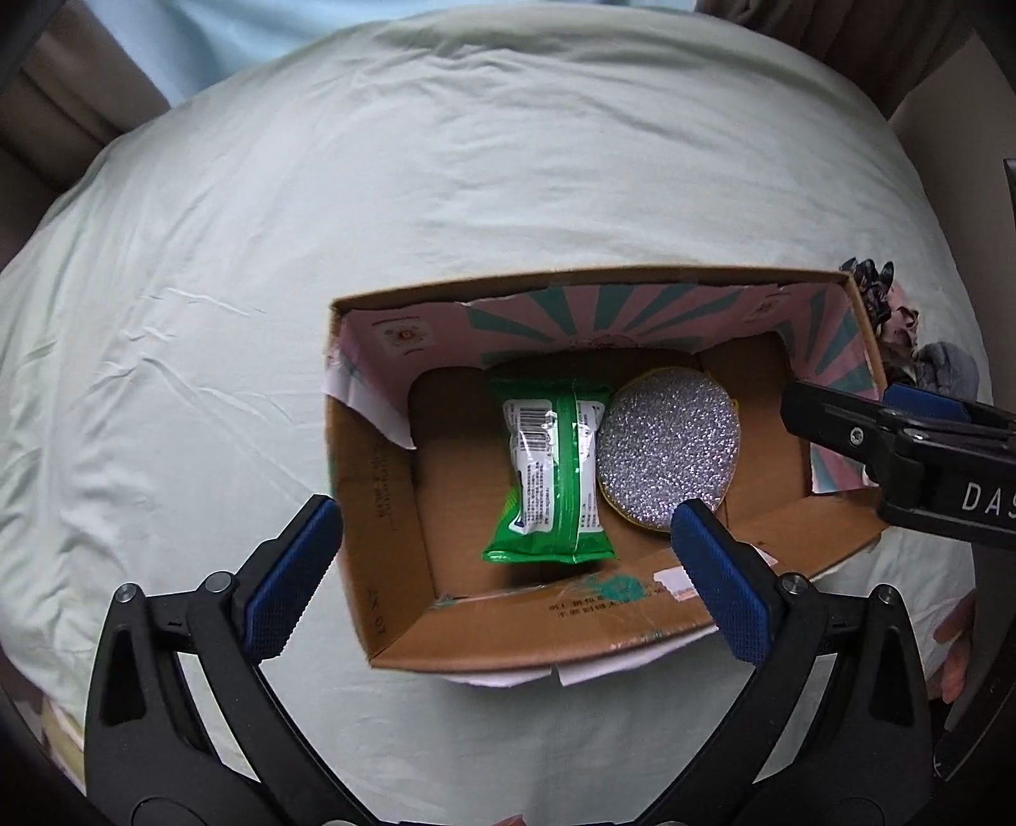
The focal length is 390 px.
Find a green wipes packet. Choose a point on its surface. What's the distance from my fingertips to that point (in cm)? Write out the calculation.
Where the fingertips would meet: pixel (507, 496), depth ≈ 13.1 cm
Green wipes packet: pixel (545, 471), depth ≈ 20.6 cm
Ahead = object depth - fingertip depth = 20.6 - 13.1 = 7.5 cm
Right of the fingertips ≈ 2.0 cm
Down from the fingertips ≈ 0.6 cm
Distance = √(ahead² + right² + down²) = √(7.5² + 2.0² + 0.6²) = 7.8 cm
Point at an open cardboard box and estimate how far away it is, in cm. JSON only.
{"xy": [387, 508], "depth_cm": 18.4}
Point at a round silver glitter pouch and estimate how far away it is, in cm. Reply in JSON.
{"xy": [665, 451], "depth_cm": 22.5}
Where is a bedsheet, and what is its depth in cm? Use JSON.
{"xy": [444, 189], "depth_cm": 28.1}
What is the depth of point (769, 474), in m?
0.229
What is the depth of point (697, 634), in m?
0.132
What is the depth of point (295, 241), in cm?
27.5
